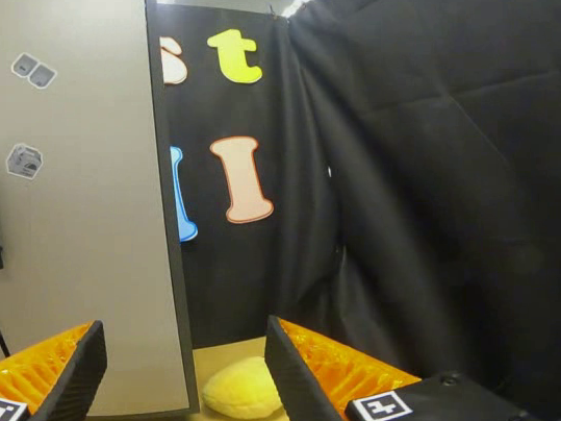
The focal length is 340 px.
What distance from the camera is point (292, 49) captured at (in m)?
1.335

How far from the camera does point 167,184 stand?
373mm

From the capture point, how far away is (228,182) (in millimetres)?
1077

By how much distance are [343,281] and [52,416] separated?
3.893ft

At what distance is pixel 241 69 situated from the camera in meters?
1.187

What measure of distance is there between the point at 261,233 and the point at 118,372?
2.644ft

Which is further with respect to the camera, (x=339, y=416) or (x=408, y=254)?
(x=408, y=254)

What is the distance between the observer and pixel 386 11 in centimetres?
83.6

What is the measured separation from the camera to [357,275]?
1170mm

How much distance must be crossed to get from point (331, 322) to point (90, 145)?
3.633ft

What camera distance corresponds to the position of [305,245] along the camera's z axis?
119.2 cm

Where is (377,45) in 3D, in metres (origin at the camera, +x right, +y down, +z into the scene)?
(0.348, -0.569, 0.916)

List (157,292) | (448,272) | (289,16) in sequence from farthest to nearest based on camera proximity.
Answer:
(289,16) → (448,272) → (157,292)

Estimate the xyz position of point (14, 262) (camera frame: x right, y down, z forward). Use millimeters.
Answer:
(-282, 73, 272)

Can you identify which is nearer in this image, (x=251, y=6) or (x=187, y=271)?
(x=187, y=271)

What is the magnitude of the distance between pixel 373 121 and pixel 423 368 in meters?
0.876

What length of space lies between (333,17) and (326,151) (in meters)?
0.590

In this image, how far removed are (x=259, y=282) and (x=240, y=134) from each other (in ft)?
1.921

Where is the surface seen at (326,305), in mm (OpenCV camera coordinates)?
(190, 403, 1213)

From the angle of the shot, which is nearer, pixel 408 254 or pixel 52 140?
pixel 52 140

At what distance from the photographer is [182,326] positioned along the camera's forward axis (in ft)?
1.315

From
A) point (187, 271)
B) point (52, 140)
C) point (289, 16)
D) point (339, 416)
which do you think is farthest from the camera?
point (289, 16)

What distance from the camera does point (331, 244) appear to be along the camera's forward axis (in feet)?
3.999
